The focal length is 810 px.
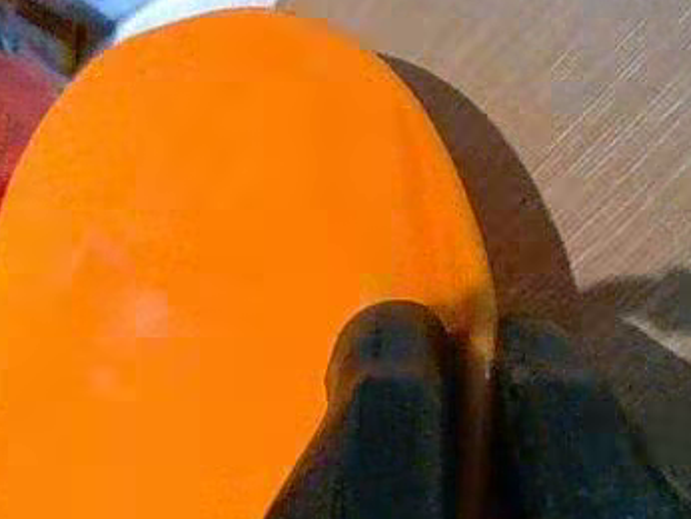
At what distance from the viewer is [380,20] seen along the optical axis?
199 millimetres

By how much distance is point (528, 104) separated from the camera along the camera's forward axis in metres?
0.137

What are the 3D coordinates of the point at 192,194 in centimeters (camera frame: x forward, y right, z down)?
(18.2, -3.4, -1.4)

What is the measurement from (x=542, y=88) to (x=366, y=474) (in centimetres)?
9.1

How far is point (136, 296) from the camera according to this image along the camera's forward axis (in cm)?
19.7

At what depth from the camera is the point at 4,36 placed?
0.360 metres

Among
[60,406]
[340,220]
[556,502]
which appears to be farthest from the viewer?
[60,406]

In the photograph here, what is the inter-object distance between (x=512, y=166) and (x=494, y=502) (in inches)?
2.78

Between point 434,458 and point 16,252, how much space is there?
195 millimetres

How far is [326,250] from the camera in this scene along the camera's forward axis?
5.50 inches

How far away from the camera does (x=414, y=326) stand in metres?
0.084

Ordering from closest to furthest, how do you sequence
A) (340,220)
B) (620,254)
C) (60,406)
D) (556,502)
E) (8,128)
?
(556,502) < (620,254) < (340,220) < (60,406) < (8,128)

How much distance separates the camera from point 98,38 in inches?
16.17

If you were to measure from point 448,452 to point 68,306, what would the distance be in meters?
0.175

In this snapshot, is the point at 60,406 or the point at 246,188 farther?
the point at 60,406

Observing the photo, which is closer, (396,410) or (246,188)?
(396,410)

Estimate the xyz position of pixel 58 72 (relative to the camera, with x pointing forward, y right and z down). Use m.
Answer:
(0.384, -0.132, -0.086)

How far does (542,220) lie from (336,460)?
0.221 feet

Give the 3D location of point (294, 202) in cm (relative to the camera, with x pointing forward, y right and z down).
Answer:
(15.0, -0.9, -1.0)

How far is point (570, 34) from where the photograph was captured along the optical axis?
13.8 cm

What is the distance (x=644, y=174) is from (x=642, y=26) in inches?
1.09

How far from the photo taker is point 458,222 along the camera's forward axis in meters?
0.105

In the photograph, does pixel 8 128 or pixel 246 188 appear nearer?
pixel 246 188
